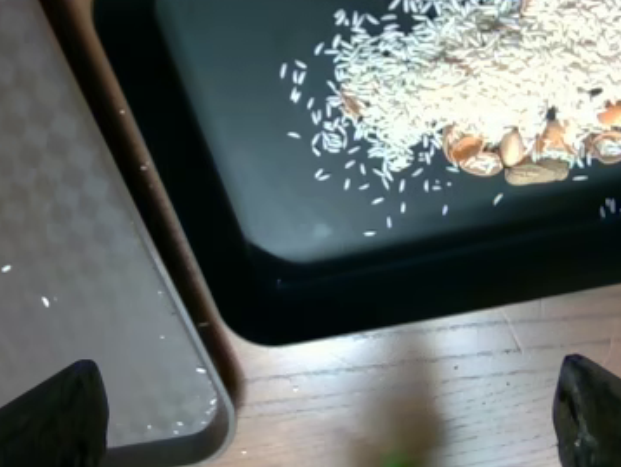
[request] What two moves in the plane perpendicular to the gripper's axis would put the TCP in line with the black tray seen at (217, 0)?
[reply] Left: 47 mm / up: 48 mm.
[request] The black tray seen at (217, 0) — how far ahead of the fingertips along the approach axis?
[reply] 195 mm.
